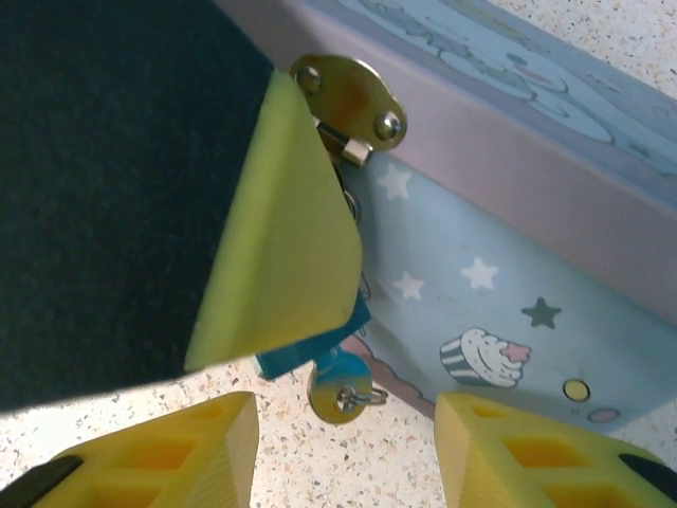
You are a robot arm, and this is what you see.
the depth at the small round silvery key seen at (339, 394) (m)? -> That's 0.092 meters.
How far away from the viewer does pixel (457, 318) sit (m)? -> About 0.086 meters from the camera.
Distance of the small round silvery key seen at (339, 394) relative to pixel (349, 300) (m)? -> I'd say 0.030 meters.
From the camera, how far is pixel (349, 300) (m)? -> Roughly 0.072 meters.
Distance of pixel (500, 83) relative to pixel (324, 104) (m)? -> That's roughly 0.032 meters.
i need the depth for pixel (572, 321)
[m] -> Looks like 0.078 meters.
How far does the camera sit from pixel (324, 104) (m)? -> It's roughly 0.072 meters from the lens.
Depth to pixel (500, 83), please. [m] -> Its depth is about 0.074 meters.
